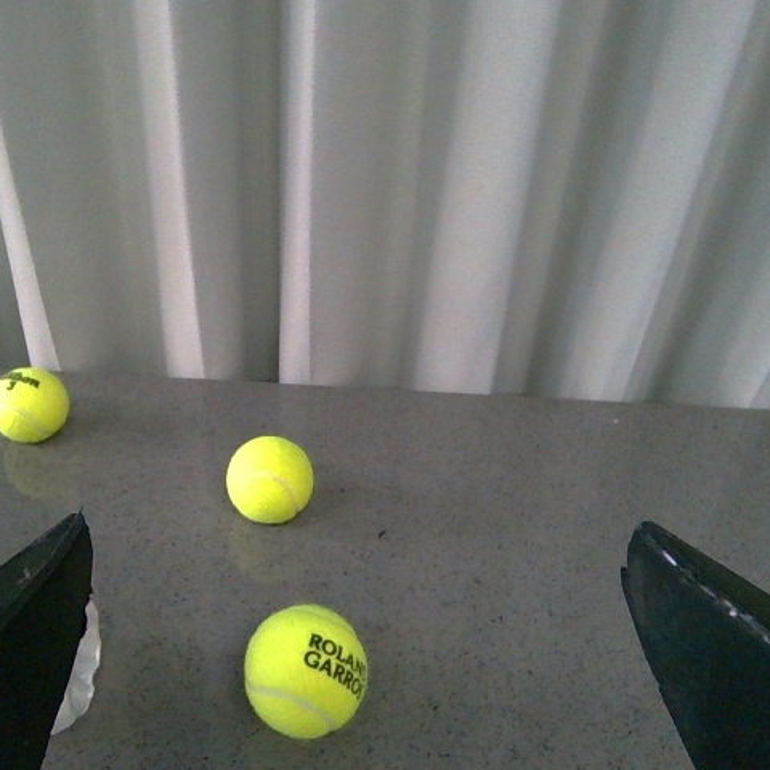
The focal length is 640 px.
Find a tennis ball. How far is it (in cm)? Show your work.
Position in the image: (303, 656)
Edge pixels: (244, 672), (366, 672)
Size in the image = 366 − 244 = 122 px
Real size ≈ 6.5 cm
Depth = focal length × real size / size in the image = 640 × 6.5 / 122 = 34.1 cm
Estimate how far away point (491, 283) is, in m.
0.63
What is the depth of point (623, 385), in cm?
68.8
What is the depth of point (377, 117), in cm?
57.3
